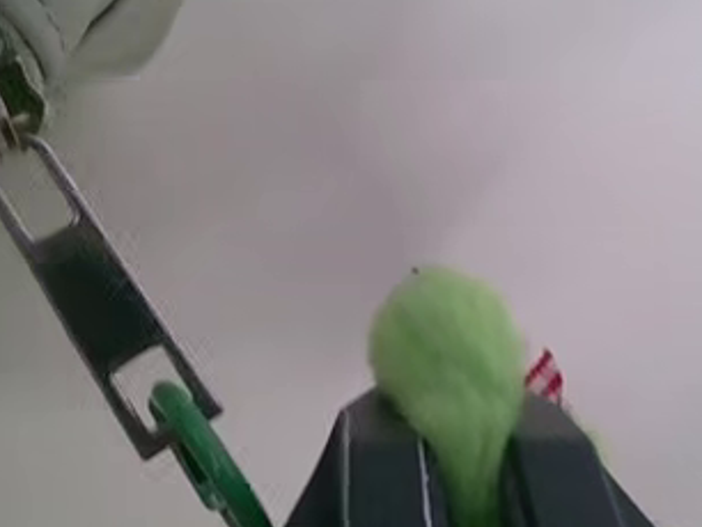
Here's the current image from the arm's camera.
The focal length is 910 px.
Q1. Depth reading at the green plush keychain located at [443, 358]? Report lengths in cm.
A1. Around 8.0 centimetres.

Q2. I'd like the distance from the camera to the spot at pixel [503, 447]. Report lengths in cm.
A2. It's 7.5 centimetres away.

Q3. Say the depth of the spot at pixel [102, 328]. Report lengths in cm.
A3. It's 10.0 centimetres away.

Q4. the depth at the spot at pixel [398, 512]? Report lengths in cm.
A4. Somewhere near 6.7 centimetres.

